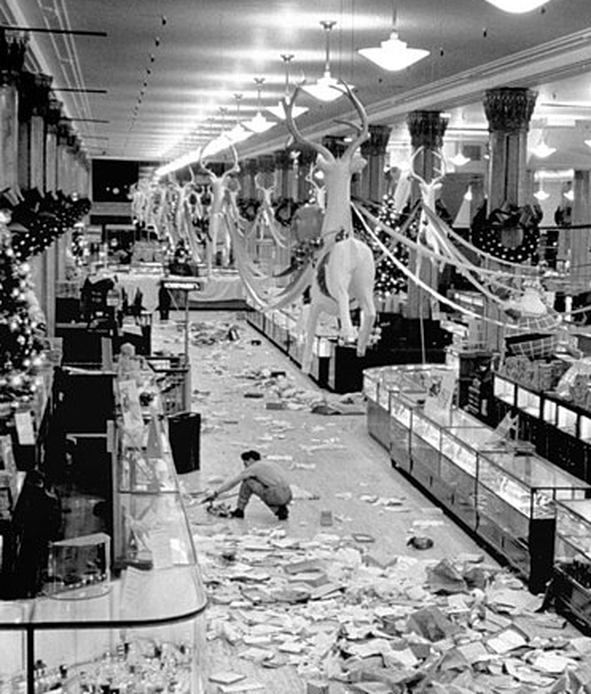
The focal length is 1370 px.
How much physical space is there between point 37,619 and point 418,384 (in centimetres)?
1189

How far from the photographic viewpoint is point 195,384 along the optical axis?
83.4 ft

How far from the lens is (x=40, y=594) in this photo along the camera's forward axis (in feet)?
28.7

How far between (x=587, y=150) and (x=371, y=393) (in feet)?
32.1

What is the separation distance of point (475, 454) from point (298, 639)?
4402 mm

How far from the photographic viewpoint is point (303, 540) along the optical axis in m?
13.7

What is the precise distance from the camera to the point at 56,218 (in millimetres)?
19874

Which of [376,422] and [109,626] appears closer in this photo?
[109,626]

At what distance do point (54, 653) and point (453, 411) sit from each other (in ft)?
32.4

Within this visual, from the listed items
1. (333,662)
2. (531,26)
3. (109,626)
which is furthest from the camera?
(531,26)

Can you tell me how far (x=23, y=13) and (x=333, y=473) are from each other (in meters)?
6.66

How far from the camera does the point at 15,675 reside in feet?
26.3

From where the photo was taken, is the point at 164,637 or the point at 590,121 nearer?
the point at 164,637

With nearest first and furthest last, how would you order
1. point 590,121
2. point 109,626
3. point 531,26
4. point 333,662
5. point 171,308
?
point 109,626, point 333,662, point 531,26, point 590,121, point 171,308

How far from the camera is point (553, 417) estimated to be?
1778 cm

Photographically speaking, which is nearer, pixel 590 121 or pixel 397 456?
pixel 397 456

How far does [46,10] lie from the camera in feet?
50.3

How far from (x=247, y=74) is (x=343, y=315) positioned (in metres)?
16.6

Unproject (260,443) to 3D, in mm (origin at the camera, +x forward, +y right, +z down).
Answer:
(19322, -497, 1367)

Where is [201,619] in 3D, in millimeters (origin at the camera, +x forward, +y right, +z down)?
(8581, -595, 1728)

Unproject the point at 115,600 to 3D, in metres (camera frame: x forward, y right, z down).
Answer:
(8.33, -1.10, 1.56)

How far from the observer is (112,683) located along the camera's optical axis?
8.06 m

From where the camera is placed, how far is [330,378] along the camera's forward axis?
24761 mm
